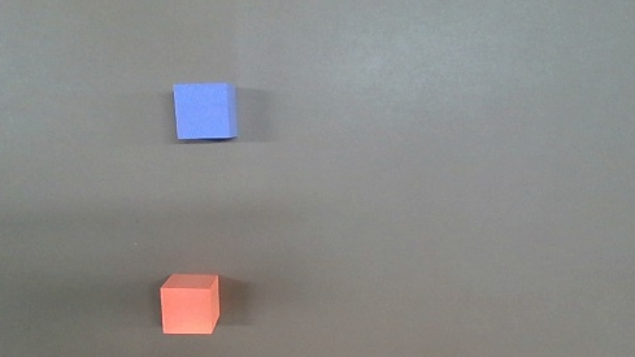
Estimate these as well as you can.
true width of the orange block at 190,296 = 7.0 cm
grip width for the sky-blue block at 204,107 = 6.6 cm
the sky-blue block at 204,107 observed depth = 56.2 cm
